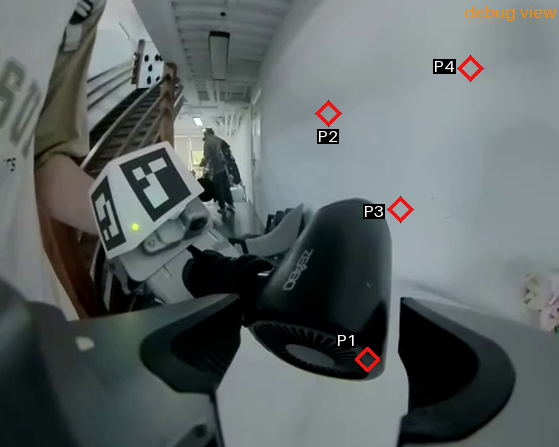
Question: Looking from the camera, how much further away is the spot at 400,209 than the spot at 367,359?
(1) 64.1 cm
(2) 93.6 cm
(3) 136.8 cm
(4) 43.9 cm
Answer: 4

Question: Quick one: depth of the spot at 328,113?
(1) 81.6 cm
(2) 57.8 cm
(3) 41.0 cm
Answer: 1

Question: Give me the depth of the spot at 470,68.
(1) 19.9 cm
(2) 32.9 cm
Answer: 1

